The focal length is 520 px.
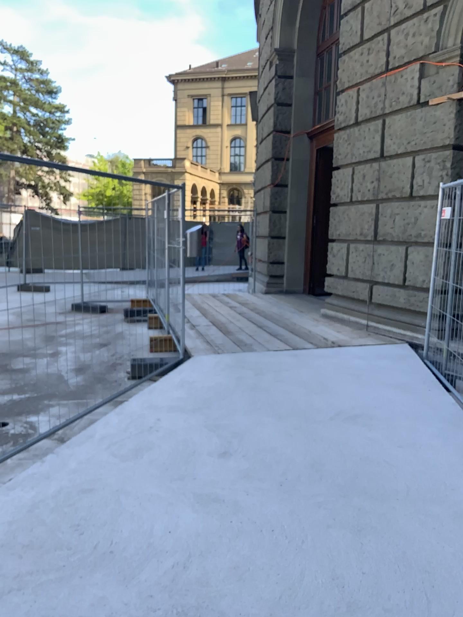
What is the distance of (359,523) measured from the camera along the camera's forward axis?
2.54 meters

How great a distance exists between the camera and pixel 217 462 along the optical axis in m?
3.15

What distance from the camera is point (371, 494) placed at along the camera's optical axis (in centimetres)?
279

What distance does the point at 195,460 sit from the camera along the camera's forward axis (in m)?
3.18

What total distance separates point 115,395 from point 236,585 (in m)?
2.87

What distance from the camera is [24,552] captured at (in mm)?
2352

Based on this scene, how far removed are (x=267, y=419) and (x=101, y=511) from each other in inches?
58.2

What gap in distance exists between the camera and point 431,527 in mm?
2494

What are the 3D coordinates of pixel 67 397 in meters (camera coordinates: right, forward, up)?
(-1.49, 4.73, -0.88)

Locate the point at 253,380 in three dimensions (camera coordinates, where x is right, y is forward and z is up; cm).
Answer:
(20, 463, -71)

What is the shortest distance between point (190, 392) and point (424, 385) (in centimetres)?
201

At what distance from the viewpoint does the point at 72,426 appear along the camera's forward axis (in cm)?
401

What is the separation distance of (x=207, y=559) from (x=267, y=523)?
38 centimetres

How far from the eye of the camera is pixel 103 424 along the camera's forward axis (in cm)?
371

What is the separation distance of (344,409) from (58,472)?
2085 mm

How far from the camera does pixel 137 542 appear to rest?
7.90 ft

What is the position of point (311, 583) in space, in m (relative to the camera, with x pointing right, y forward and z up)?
(0.33, 2.15, -1.17)
